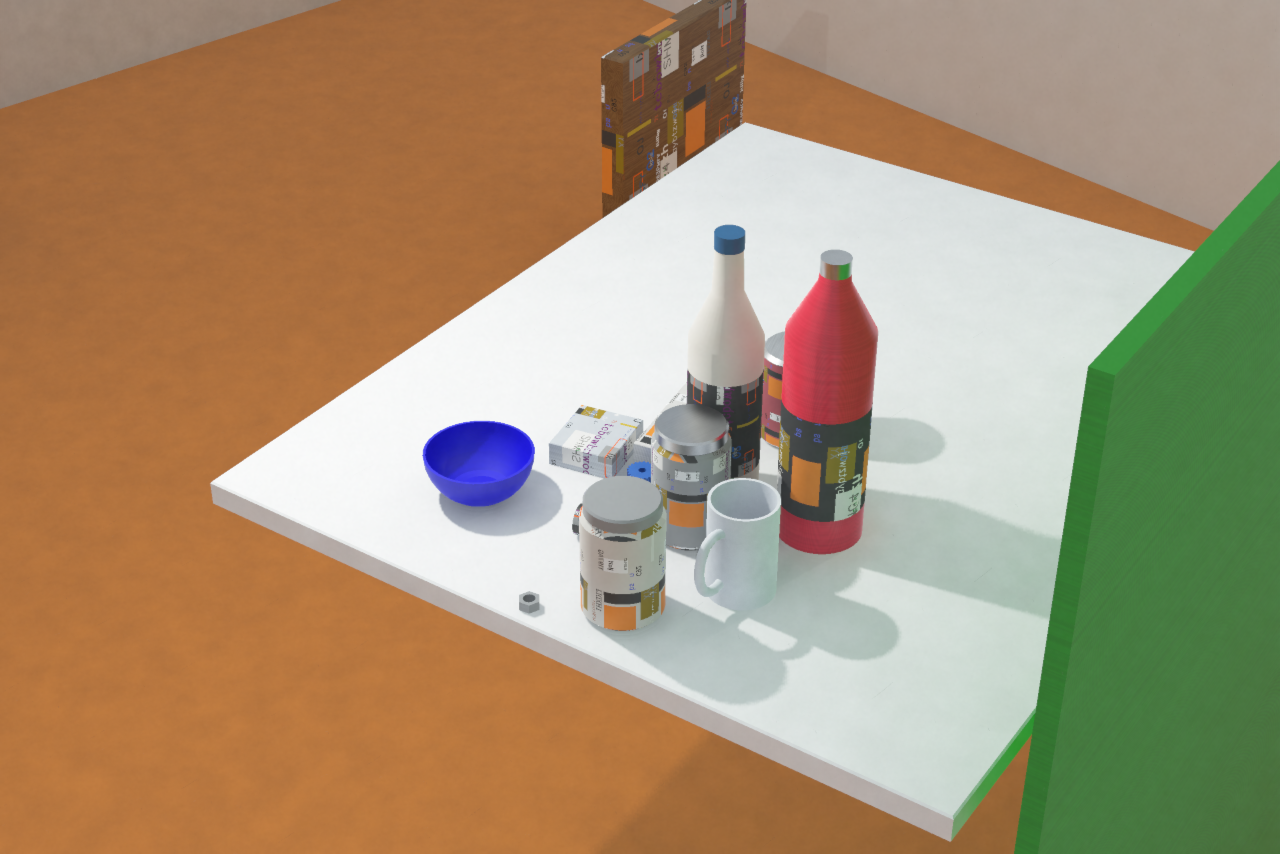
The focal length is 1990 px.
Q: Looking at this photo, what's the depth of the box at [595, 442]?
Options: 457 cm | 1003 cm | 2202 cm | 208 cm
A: 208 cm
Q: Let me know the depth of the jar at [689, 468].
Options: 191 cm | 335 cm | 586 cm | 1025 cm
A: 191 cm
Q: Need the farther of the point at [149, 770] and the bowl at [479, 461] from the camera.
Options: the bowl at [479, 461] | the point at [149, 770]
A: the point at [149, 770]
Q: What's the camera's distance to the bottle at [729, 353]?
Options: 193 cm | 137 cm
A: 193 cm
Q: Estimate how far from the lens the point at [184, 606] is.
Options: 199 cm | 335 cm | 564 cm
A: 335 cm
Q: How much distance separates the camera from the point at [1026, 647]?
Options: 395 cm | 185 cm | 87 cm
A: 185 cm
